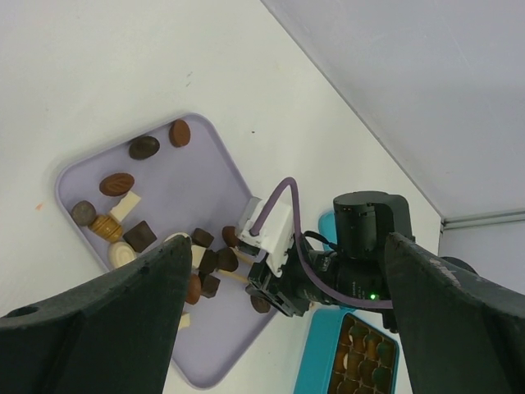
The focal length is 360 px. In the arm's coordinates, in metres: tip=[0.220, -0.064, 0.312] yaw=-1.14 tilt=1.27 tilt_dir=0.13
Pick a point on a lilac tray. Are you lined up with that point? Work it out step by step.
Lilac tray: pixel (190, 186)
Where the gripper would land, going straight down: (82, 274)
Gap right in the picture ~ 0.113 m
Gap up in the picture ~ 0.116 m
Picture right, in the arm's axes = (cos(yaw), sin(yaw)) = (cos(-1.14), sin(-1.14)) = (0.418, -0.909)
Picture up, in the arm's axes = (-sin(yaw), cos(yaw)) = (0.909, 0.418)
Move = gap right * picture right + gap up * picture up = 0.113 * (0.418, -0.909) + 0.116 * (0.909, 0.418) = (0.153, -0.054) m
Target = tip + move = (0.220, -0.064) + (0.153, -0.054) = (0.373, -0.118) m
Length of the move = sqrt(0.153**2 + (-0.054)**2) = 0.162 m
Lined up (within 0.02 m)? 0.162 >= 0.02, so no
